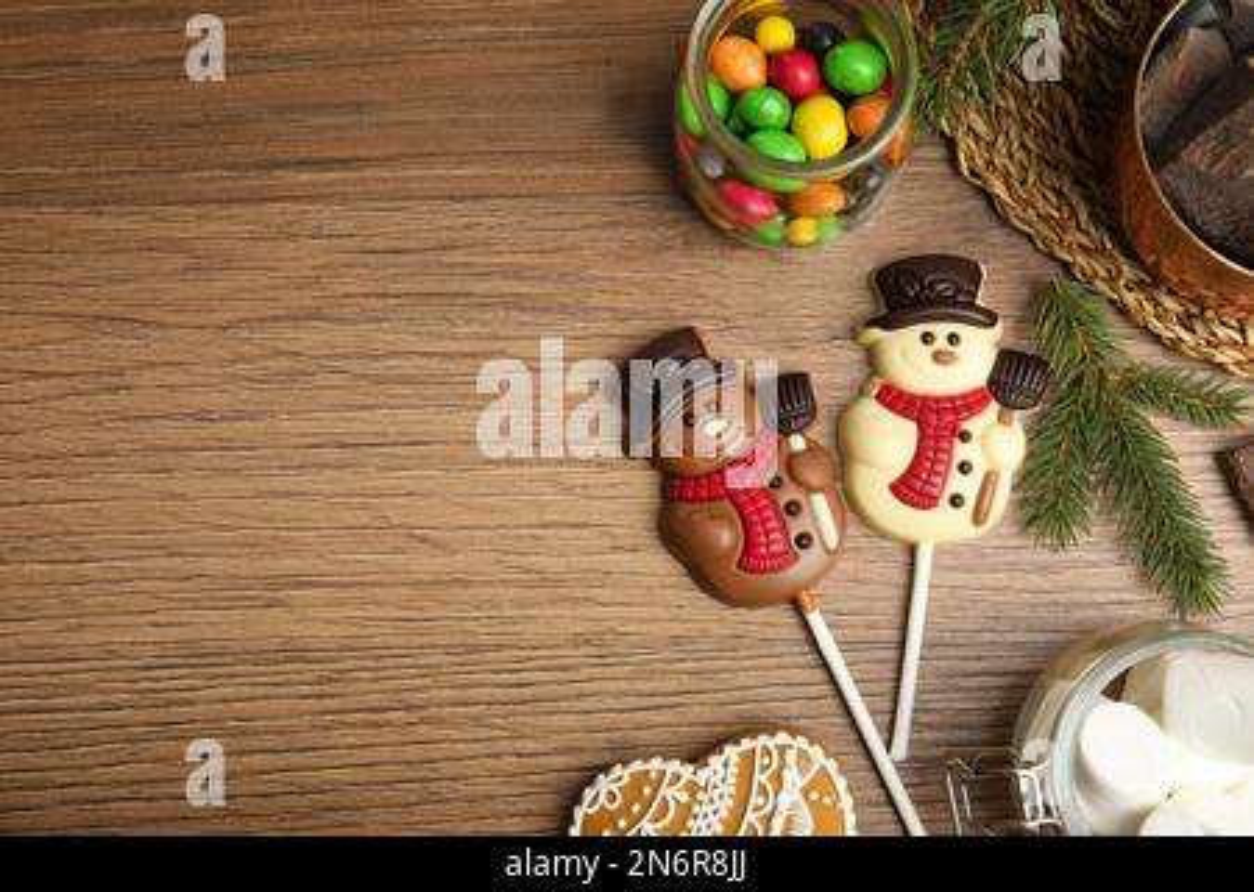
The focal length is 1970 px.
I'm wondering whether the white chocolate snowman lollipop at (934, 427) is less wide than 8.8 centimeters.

Yes.

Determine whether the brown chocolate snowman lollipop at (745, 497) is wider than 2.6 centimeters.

Yes.

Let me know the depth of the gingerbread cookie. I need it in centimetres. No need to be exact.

53 centimeters.

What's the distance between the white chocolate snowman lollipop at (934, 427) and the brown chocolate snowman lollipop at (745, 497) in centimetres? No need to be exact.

6 centimeters.

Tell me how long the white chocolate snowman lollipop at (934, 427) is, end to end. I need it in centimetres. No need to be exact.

14 centimeters.

